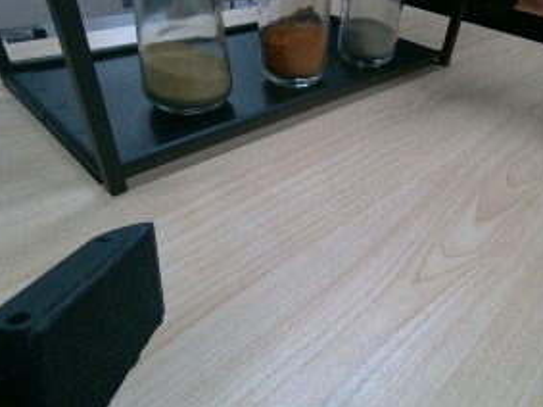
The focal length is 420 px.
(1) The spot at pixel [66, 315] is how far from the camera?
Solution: 6.5 centimetres
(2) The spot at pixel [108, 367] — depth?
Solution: 7.6 centimetres
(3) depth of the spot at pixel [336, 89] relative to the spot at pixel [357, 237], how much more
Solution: 14.4 centimetres
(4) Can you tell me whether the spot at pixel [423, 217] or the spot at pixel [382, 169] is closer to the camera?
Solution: The spot at pixel [423, 217]
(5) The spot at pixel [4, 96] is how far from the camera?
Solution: 40.9 centimetres
